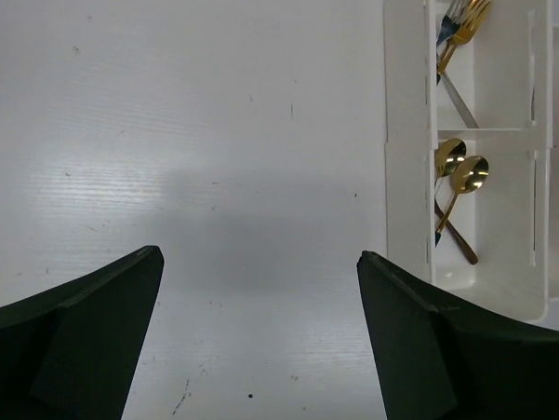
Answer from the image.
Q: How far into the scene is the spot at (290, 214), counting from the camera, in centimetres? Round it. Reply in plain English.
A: The range from the camera to the spot at (290, 214) is 40 cm.
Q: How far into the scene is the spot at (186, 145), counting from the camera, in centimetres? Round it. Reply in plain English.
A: The range from the camera to the spot at (186, 145) is 36 cm.
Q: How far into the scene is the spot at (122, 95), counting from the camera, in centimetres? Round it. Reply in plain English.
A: The range from the camera to the spot at (122, 95) is 34 cm.
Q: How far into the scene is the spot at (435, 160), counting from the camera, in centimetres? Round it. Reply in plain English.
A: The range from the camera to the spot at (435, 160) is 41 cm.
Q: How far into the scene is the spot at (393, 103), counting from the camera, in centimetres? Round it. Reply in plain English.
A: The range from the camera to the spot at (393, 103) is 39 cm.
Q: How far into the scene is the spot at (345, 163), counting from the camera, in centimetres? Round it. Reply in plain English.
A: The range from the camera to the spot at (345, 163) is 41 cm.
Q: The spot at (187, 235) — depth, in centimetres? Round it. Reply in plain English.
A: The range from the camera to the spot at (187, 235) is 37 cm.
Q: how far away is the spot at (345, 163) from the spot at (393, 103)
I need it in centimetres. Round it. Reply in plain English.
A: A string stretched from the spot at (393, 103) to the spot at (345, 163) would measure 8 cm.
